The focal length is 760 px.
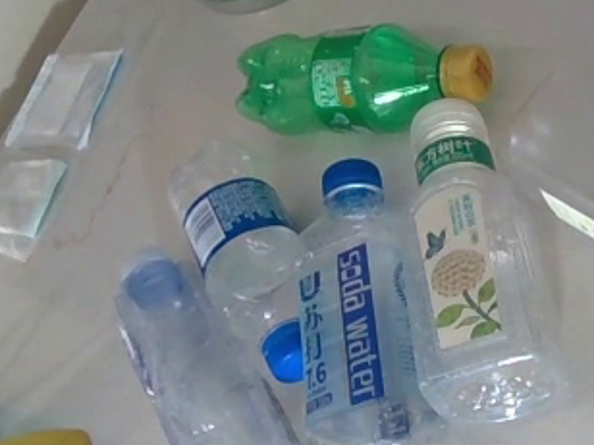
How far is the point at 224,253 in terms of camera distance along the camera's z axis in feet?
1.337

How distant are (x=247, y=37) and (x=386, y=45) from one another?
0.654 ft

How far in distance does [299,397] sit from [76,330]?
0.224 m

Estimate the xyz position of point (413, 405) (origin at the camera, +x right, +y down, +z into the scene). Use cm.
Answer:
(4.8, 7.5, 31.0)

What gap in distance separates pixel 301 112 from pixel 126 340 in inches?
6.30

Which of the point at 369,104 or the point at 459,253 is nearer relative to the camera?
the point at 459,253

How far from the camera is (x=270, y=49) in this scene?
1.502 ft

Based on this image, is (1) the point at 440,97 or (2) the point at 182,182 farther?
(2) the point at 182,182

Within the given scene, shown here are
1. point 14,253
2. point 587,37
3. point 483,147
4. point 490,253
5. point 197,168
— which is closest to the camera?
point 490,253

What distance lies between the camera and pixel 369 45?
406 millimetres

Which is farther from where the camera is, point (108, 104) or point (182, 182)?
point (108, 104)

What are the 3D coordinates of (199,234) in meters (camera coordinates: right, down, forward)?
(-0.051, 0.006, 0.425)

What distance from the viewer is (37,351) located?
563 millimetres

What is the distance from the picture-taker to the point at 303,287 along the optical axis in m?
0.364

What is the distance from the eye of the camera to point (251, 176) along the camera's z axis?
1.455 ft

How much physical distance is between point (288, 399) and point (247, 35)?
30.3cm

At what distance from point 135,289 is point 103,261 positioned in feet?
0.408

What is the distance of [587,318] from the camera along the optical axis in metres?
0.329

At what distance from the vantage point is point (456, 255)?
315 mm

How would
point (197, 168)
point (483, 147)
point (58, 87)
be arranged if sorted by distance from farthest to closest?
point (58, 87) > point (197, 168) > point (483, 147)

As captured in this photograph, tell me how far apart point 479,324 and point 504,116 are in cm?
15.5

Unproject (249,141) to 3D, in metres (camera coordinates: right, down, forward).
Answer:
(-0.030, -0.055, 0.523)

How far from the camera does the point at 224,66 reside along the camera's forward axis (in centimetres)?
58.1
